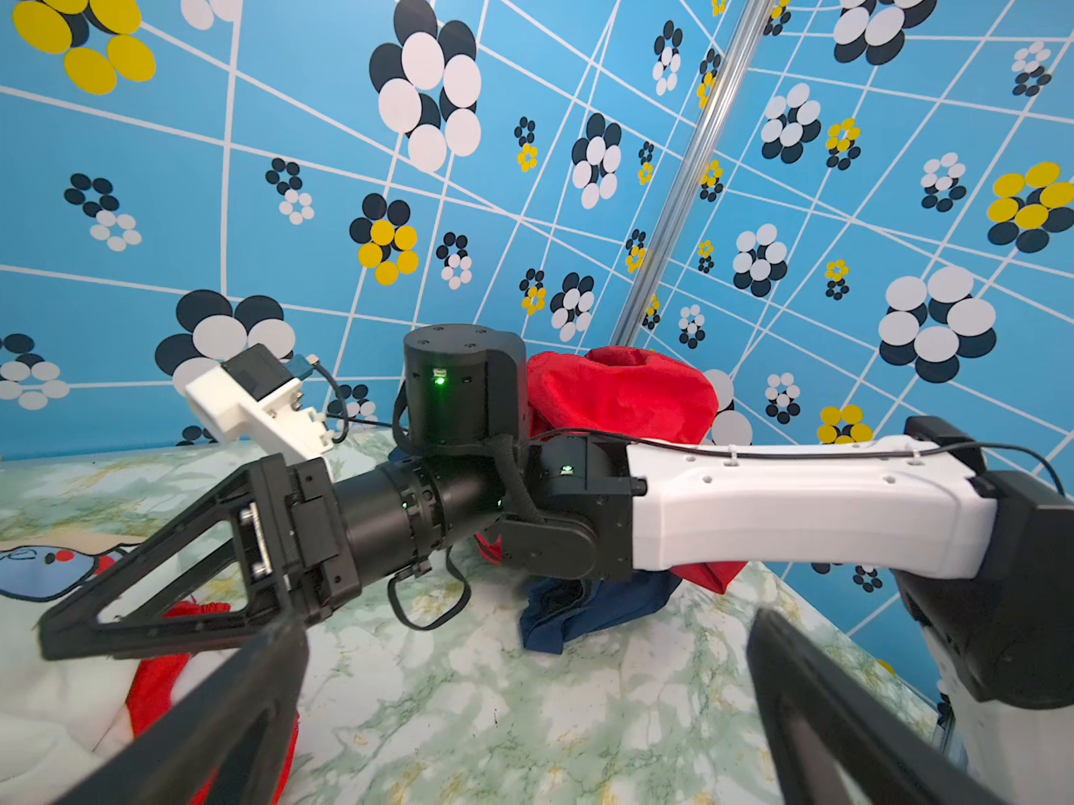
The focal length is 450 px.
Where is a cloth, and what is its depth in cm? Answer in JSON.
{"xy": [570, 610], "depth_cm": 48.2}
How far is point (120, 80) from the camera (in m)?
0.418
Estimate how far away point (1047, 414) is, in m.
0.585
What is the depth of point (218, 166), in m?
0.490
